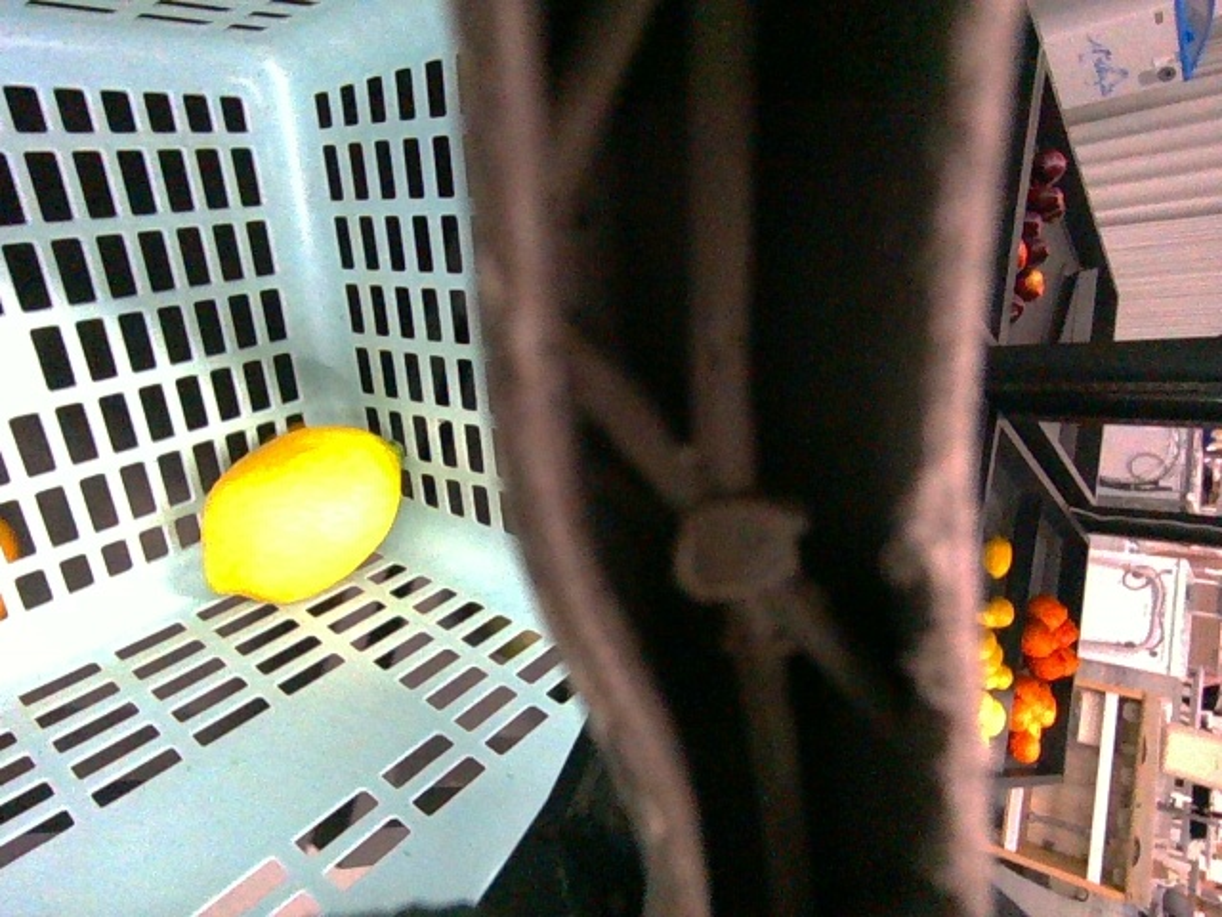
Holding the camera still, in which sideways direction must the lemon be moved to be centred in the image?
Right.
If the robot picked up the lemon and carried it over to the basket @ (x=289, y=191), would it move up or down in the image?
Up.
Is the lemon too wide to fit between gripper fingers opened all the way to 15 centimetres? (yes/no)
No.
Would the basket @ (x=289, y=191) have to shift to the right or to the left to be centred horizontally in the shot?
Right.
